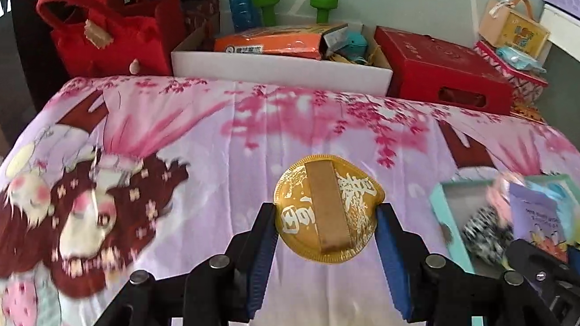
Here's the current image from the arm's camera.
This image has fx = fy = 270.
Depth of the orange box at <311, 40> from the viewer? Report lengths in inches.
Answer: 17.5 in
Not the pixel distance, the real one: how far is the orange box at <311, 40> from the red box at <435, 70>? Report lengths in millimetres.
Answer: 275 mm
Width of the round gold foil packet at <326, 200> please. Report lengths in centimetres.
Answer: 4.9 cm
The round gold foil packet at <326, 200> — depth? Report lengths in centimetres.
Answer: 11.5 cm
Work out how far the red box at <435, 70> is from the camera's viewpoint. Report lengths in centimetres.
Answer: 53.7 cm
